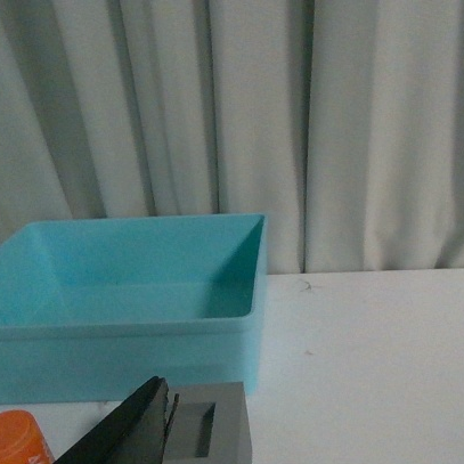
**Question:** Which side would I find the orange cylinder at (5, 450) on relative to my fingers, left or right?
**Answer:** left

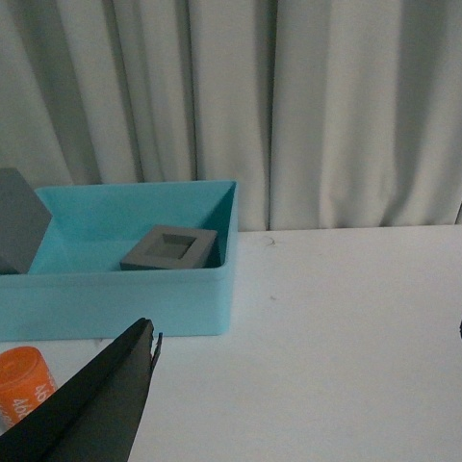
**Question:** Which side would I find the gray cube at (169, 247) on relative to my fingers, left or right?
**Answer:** left

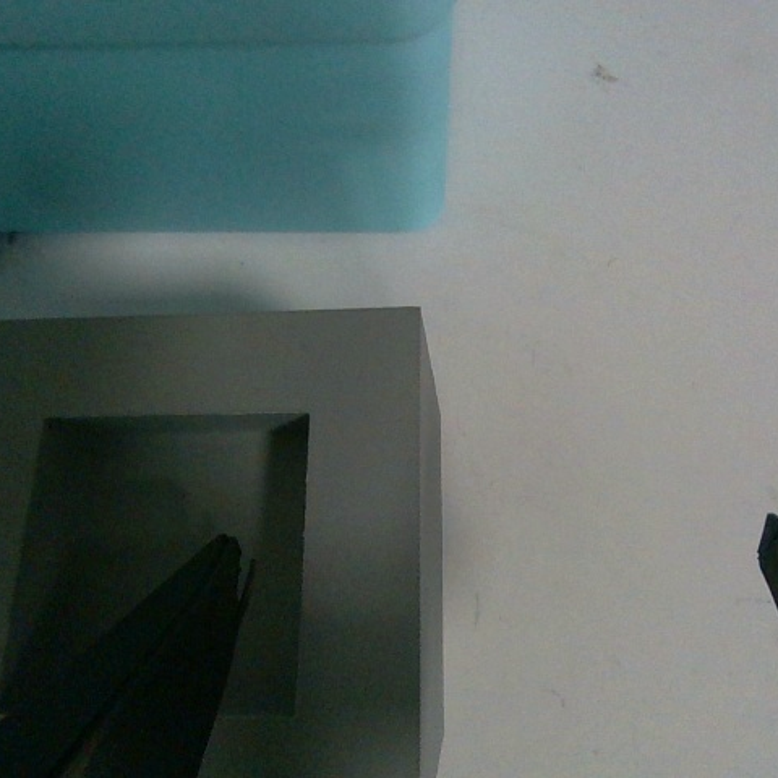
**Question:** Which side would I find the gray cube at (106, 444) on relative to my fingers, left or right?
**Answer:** left

